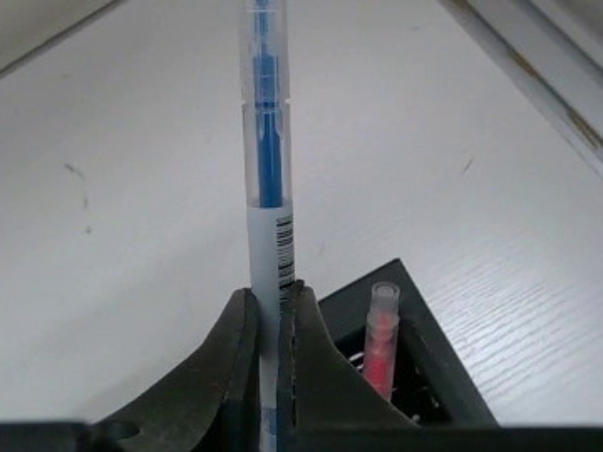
- Assess if the point at (273, 250) is at a larger distance from the camera than the point at (347, 310). True or false?
- false
- Please report the distance between the lens and the point at (99, 399). Answer in a sentence.
- Looking through the camera, the point at (99, 399) is about 14.3 inches away.
- If I'm looking through this camera, how far away is the point at (168, 272)? Answer in a sentence.
- Judging by eye, the point at (168, 272) is 15.2 inches from the camera.
- The point at (397, 288): less than 6 inches from camera? True or false?
- false
- Depth reading at the point at (265, 308)? Answer in a sentence.
- The camera's distance to the point at (265, 308) comes out to 5.1 inches.
